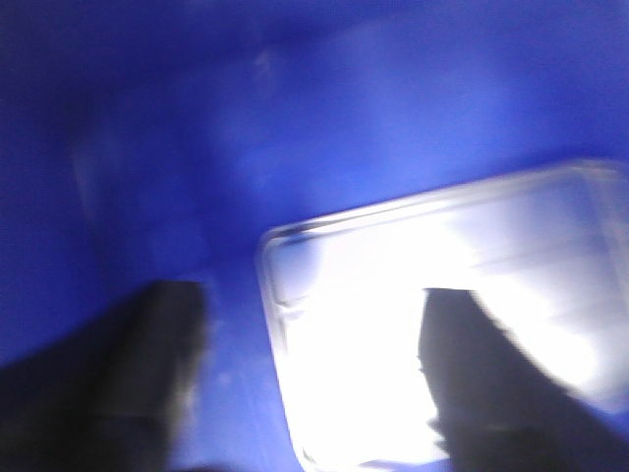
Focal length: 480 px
Between the surface at x=504, y=388 and the surface at x=446, y=104, the distance is 10.9 in.
Weighing the surface at x=504, y=388 against the surface at x=446, y=104 for camera distance, the nearer is the surface at x=504, y=388.
Between the surface at x=557, y=387 and the surface at x=144, y=267, the greater distance from the camera belongs to the surface at x=144, y=267.
As the crow flies, the surface at x=144, y=267 to the surface at x=249, y=434 is 4.6 in.
The distance from the camera to the surface at x=600, y=139 comes out to 12.6 in.
Comparing the surface at x=609, y=122 and the surface at x=249, y=434, the smaller distance from the camera belongs to the surface at x=249, y=434.
The 3D distance between the surface at x=609, y=122 and the surface at x=557, y=387 comes to 12.1 in.
